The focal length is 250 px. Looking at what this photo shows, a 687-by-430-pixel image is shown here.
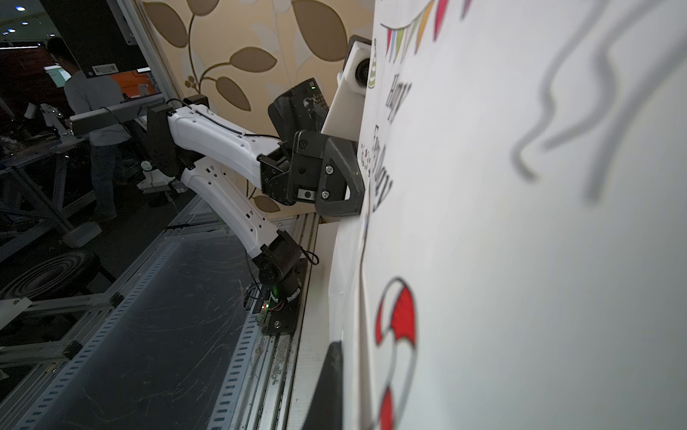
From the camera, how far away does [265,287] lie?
612 millimetres

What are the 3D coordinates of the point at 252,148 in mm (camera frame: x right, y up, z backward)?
(-121, 84, -341)

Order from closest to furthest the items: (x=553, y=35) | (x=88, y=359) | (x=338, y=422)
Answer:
(x=553, y=35) → (x=338, y=422) → (x=88, y=359)

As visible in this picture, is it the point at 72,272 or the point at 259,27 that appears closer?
the point at 259,27

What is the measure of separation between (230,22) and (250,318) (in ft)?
2.111

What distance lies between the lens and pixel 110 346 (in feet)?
1.892

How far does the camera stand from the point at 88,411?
0.471 metres

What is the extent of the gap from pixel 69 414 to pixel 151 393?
149mm

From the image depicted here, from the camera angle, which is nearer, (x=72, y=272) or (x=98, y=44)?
(x=98, y=44)

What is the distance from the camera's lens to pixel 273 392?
0.436 m

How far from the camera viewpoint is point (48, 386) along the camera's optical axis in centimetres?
52.9

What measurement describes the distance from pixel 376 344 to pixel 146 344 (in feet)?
2.278

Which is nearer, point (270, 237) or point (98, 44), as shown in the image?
point (270, 237)

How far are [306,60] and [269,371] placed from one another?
2.141 ft

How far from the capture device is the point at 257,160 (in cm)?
32.7

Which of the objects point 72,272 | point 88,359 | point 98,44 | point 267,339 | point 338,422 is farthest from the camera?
point 72,272

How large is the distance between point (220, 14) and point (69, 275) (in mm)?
1244

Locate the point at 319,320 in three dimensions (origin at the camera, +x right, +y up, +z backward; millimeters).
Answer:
(-49, -205, -533)

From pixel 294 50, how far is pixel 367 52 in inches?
19.70

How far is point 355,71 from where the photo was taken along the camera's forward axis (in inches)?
8.83

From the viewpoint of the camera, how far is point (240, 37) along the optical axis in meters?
0.617

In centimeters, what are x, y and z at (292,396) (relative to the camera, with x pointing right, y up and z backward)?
(-8.6, -28.5, -42.9)

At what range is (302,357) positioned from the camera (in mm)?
477
